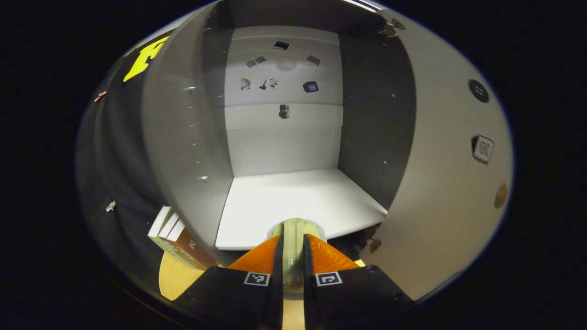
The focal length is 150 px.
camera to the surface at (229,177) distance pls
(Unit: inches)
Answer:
15.5in
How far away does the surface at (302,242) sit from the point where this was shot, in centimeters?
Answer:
11.9cm
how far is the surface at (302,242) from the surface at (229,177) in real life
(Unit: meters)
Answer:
0.337m
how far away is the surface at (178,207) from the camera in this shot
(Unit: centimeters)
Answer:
13.1cm
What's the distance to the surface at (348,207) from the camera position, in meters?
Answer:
0.296m
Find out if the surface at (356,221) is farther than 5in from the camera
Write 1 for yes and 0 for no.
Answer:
1
